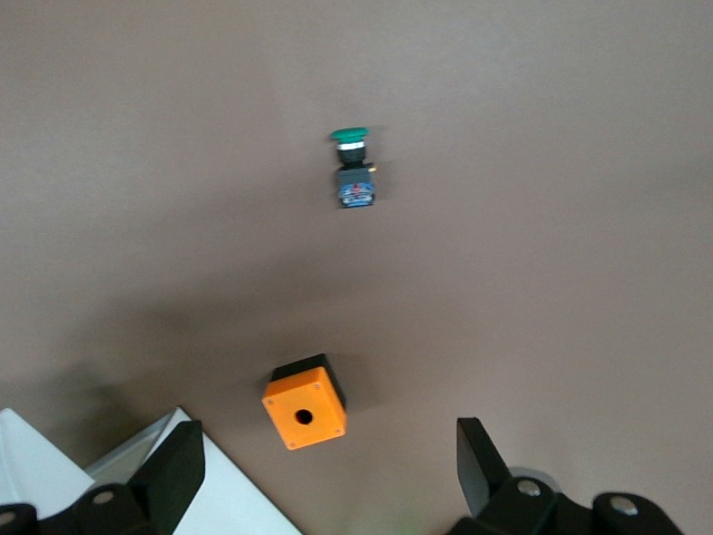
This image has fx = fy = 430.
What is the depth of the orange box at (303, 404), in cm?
50.8
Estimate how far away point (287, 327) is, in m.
0.527
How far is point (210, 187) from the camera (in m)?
0.473
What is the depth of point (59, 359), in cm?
55.0
